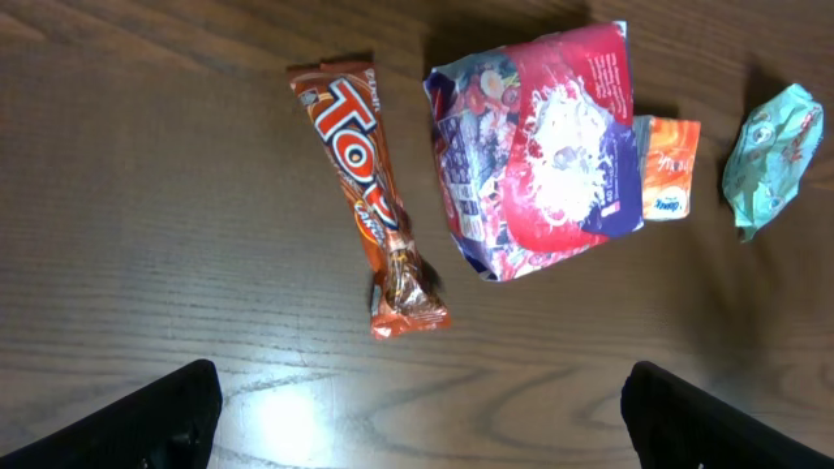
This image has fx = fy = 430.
<question>A person stands opposite the camera, facing it. Is 'reach left from the orange packet at (334, 86)' the right advice for getting the teal foil packet at (779, 138)?</question>
<answer>yes</answer>
<question>Imagine showing someone this image flipped left-to-right; which object would they see farther left, the teal foil packet at (779, 138) or the orange packet at (334, 86)?</question>
<answer>the teal foil packet</answer>
